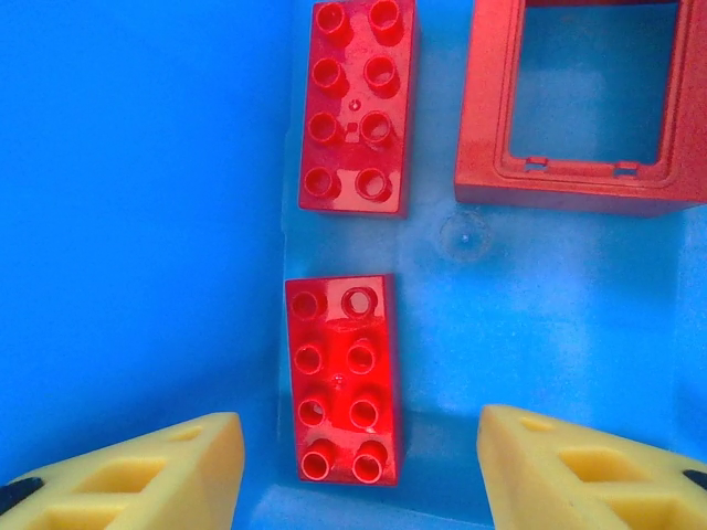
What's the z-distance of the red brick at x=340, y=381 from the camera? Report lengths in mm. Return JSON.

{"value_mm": 133}

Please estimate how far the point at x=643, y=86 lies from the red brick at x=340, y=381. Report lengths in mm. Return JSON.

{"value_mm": 125}

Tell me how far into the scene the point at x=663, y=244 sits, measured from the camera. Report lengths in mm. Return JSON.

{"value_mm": 125}

